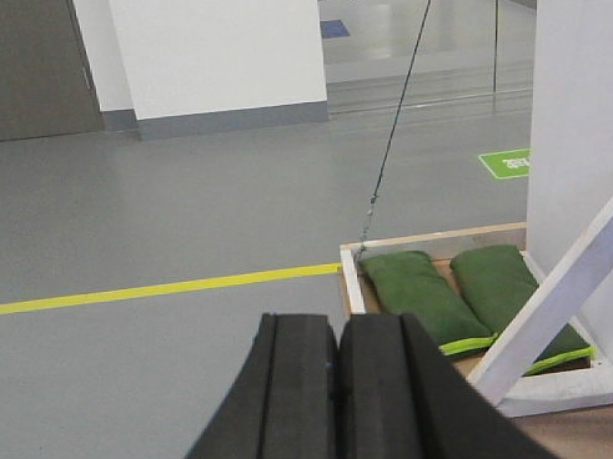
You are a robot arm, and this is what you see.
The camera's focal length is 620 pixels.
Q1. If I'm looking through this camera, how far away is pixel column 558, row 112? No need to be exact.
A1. Approx. 143cm.

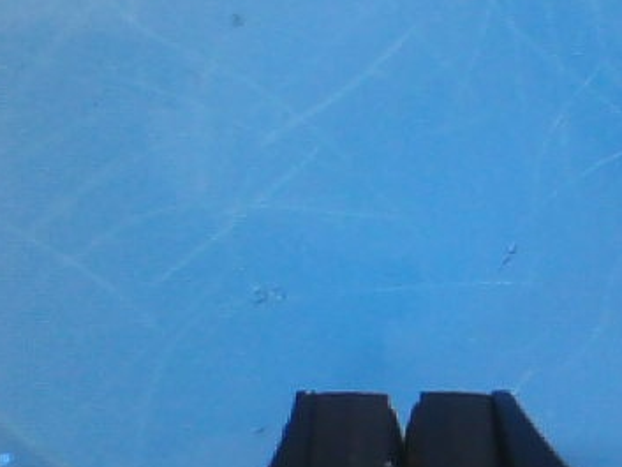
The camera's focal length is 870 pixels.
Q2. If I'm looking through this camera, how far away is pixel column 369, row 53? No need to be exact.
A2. Approx. 18cm.

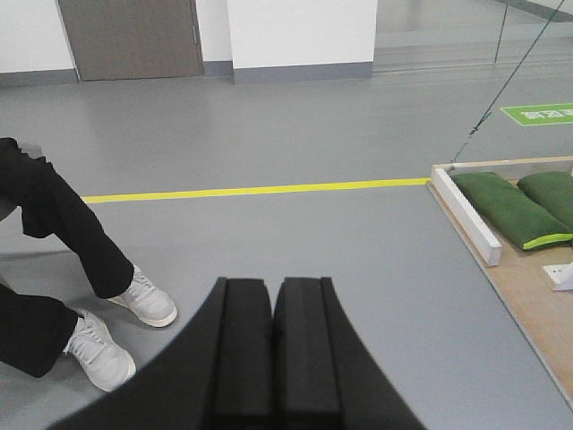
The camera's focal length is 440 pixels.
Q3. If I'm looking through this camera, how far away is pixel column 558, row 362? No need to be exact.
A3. Approx. 110cm.

